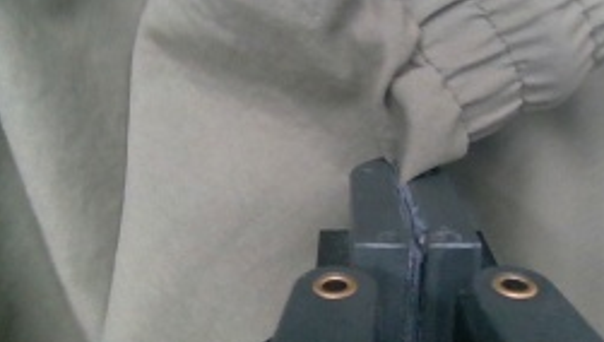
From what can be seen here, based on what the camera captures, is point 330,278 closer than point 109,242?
Yes

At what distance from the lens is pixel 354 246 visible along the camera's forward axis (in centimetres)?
7.8

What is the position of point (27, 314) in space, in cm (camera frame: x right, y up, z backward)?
(-8.6, -4.5, -17.3)

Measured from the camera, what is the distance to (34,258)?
0.176m

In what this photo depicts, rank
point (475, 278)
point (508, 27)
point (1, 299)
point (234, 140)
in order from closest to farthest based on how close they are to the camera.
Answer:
point (475, 278), point (508, 27), point (234, 140), point (1, 299)

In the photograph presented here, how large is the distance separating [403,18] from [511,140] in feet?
0.259

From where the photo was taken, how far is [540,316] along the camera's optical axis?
0.205 ft

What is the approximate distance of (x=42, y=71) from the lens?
171 mm

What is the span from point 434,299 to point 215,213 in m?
0.068

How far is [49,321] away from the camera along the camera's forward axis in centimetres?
17.3

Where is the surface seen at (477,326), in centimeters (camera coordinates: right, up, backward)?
(2.3, -2.0, -6.6)

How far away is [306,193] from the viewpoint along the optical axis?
0.127 metres

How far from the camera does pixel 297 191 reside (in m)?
0.128

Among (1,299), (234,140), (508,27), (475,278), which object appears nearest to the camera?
(475,278)

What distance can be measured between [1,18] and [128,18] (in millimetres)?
37

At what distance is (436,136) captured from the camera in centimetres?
10.0

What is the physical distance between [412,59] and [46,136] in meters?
0.119

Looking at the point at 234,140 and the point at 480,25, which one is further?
the point at 234,140

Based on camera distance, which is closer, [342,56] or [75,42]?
[342,56]

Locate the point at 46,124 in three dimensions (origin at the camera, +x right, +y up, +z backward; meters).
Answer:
(-0.078, 0.015, -0.169)

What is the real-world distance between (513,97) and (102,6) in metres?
0.138

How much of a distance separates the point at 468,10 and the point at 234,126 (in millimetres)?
64

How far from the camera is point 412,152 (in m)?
0.100
